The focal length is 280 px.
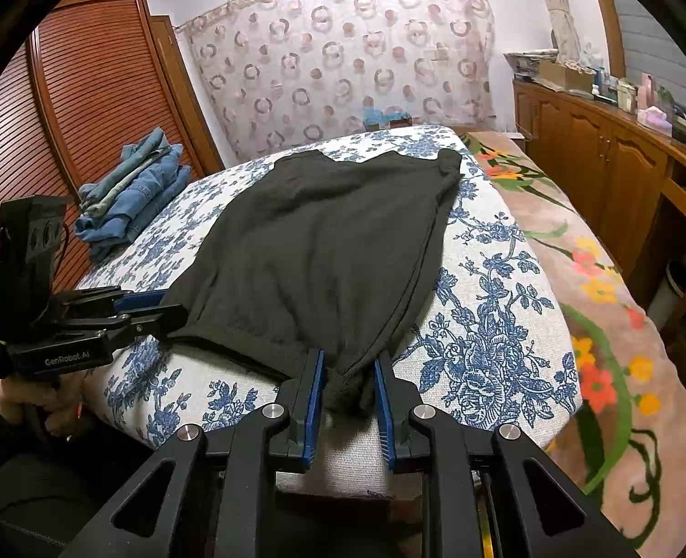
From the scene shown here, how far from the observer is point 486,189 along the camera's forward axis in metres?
0.219

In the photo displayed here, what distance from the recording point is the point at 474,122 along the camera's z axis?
1685mm

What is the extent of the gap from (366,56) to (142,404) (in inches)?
85.73

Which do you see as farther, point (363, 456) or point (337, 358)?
point (337, 358)

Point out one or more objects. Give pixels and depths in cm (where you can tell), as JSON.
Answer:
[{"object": "louvred wooden wardrobe", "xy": [76, 89]}, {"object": "wooden sideboard", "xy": [601, 158]}, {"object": "flowered blanket", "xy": [578, 272], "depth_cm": 43.3}]

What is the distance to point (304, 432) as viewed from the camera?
0.235 ft

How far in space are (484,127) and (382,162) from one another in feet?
6.464

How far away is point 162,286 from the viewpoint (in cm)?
24.4

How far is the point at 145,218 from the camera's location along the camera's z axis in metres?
0.404

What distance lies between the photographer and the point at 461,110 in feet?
5.443

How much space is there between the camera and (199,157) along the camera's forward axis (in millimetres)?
1302

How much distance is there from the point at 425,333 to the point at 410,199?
0.110 m

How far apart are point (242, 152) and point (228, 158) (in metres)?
0.166

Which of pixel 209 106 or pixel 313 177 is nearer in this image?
pixel 313 177

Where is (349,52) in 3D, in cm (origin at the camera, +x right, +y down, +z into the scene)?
(3.8, -157.1, 157.6)

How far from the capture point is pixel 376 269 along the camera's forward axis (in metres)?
0.160

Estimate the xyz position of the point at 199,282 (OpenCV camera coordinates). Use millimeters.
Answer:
(-105, 2, 195)

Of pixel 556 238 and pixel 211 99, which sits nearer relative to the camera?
pixel 556 238
